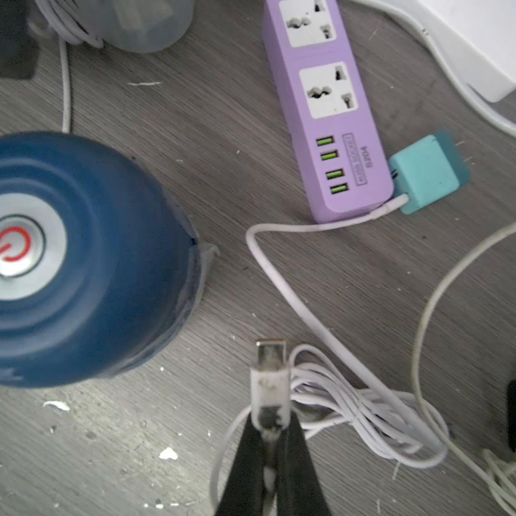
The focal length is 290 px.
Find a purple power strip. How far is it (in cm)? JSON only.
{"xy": [330, 116], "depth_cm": 19.0}
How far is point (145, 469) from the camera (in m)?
0.18
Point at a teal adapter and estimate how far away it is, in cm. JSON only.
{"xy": [426, 174], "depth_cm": 19.4}
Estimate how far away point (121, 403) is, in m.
0.19
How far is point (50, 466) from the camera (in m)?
0.18
